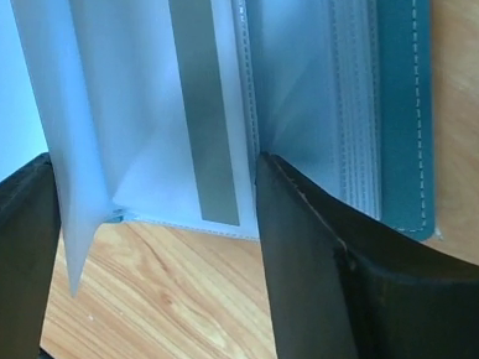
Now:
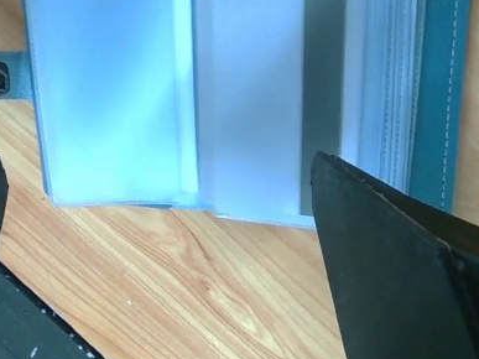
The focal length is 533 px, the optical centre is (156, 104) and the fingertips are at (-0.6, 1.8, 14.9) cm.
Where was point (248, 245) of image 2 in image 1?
[207, 255]
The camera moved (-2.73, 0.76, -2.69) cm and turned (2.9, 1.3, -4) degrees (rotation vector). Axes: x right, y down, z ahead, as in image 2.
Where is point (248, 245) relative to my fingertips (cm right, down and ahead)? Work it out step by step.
Match in image 1: (207, 255)
Lens distortion: small
With the camera's turn undone = (207, 255) rotated by (-2.9, -1.3, 4) degrees = (184, 287)
Parallax in x = 184 - 248 = -64 px
Pixels from centre = 184 - 156 = 28 px
Depth = (focal length · move right - pixels from centre · move ahead) / parallax = (533 · (-2.73) - 28 · (-2.69)) / (-64) = (-1455.09 - (-75.32)) / (-64) = -1379.77 / (-64) = 21.6 cm
Right of the camera = (x - centre x) · depth / focal length = (248 - 156) · 21.6 / 533 = 3.7 cm
Down from the camera = (y - centre y) · depth / focal length = (245 - 104) · 21.6 / 533 = 5.7 cm
From the fingertips = (right, down, depth) - fingertips = (3.7, 5.7, 21.6) - (-0.6, 1.8, 14.9) = (4.3, 3.9, 6.7) cm
Between the fingers? no
